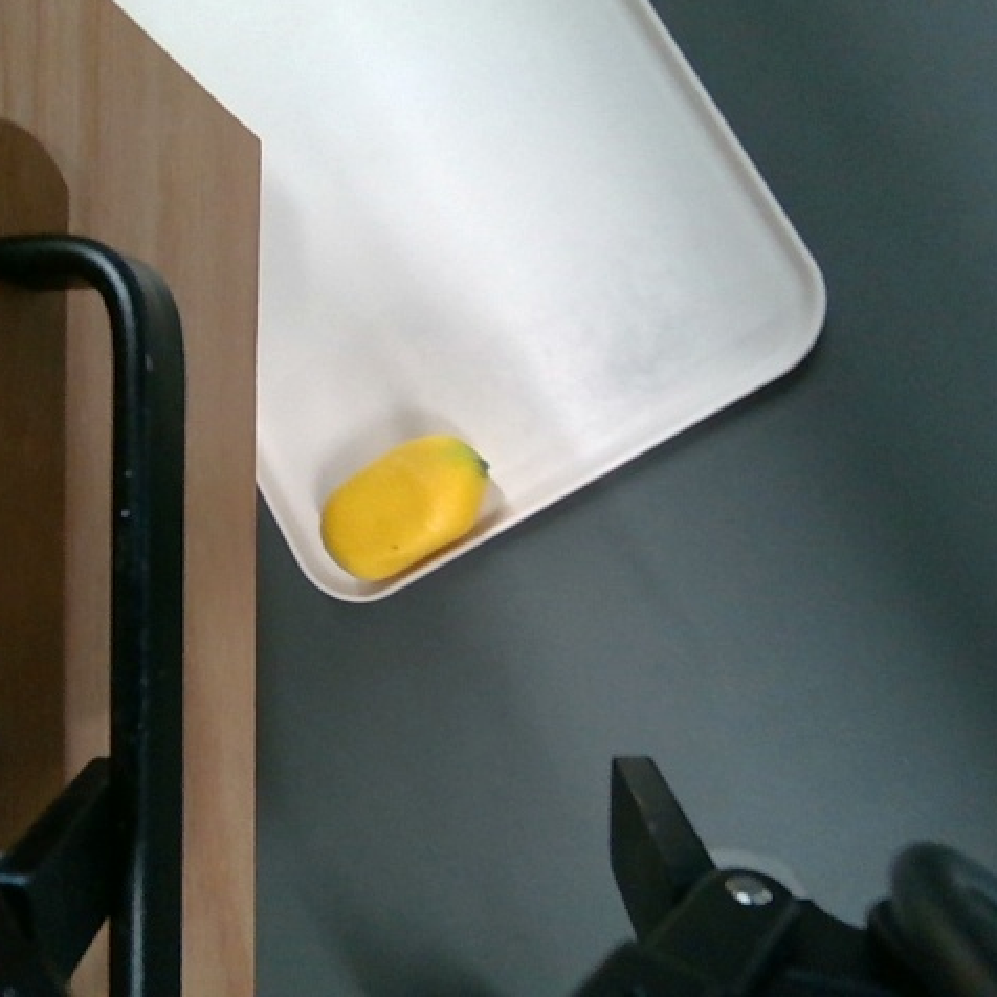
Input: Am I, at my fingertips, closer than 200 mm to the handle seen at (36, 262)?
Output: yes
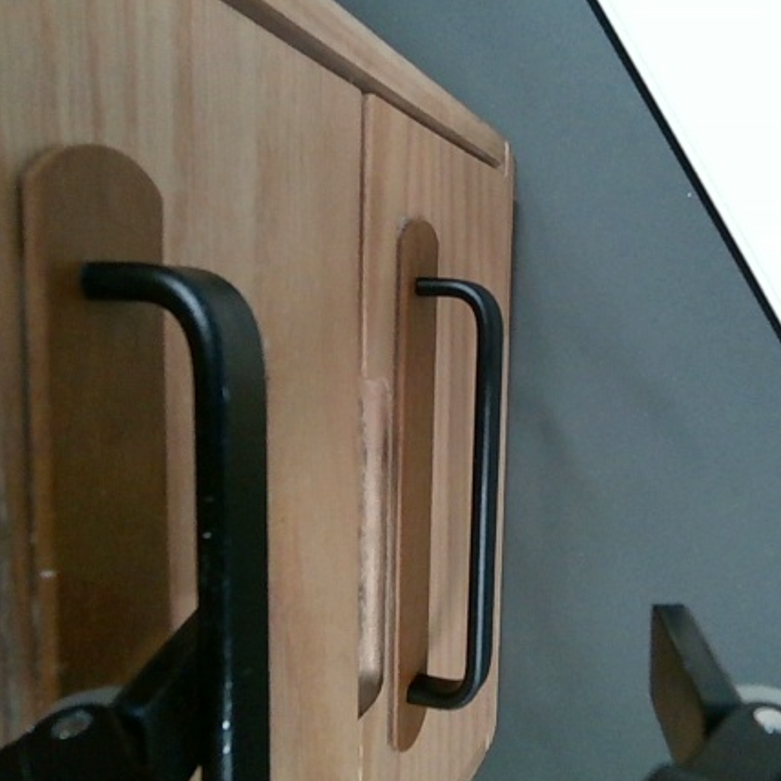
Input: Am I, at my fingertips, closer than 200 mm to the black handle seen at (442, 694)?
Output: yes
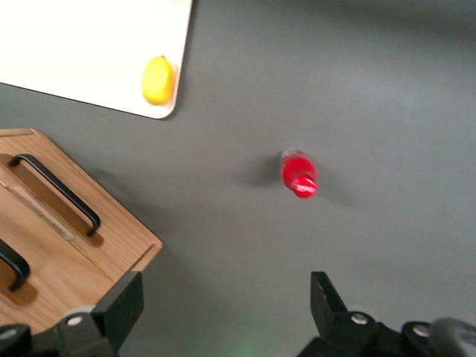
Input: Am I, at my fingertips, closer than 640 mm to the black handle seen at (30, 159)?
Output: yes
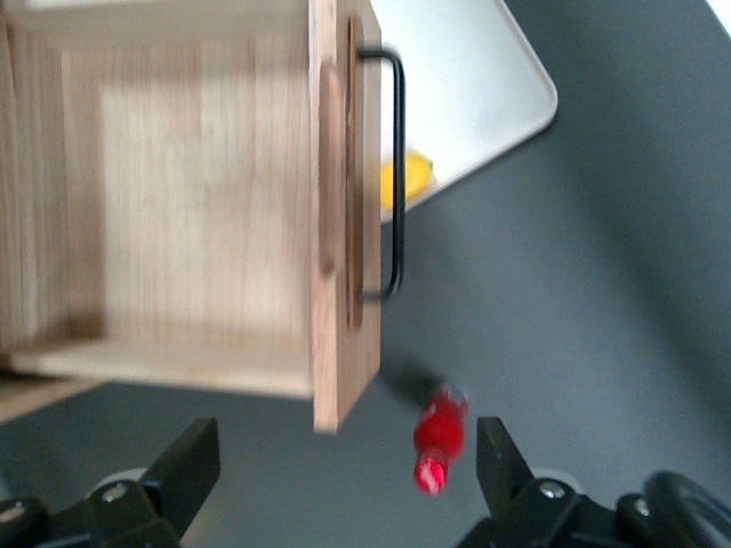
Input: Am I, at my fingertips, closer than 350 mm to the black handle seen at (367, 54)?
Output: yes
